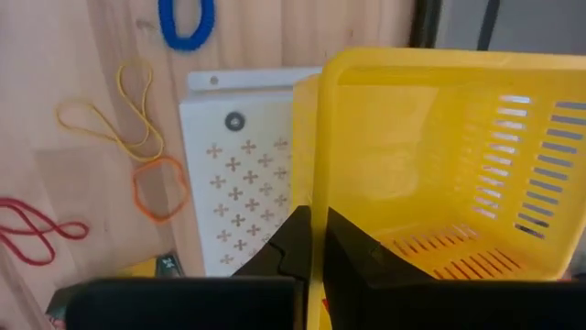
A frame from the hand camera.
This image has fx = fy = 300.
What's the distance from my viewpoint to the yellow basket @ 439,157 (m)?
0.194
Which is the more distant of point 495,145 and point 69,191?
point 69,191
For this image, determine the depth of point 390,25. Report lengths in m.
0.282
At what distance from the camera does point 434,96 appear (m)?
0.180
